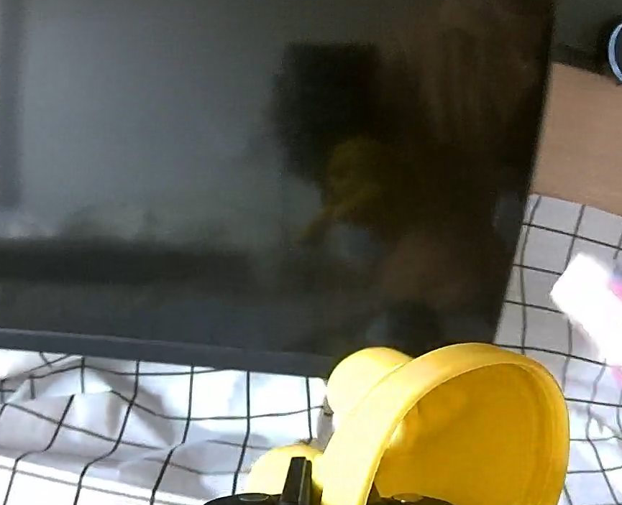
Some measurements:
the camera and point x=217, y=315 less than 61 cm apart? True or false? True.
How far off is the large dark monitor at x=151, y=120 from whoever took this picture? Somewhere near 29.2 cm.
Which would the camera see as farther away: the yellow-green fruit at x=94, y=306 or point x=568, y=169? No yellow-green fruit in view, so I can't say.
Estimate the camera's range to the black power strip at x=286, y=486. The camera can't see the black power strip from here.
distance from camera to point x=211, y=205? 31.0 cm.
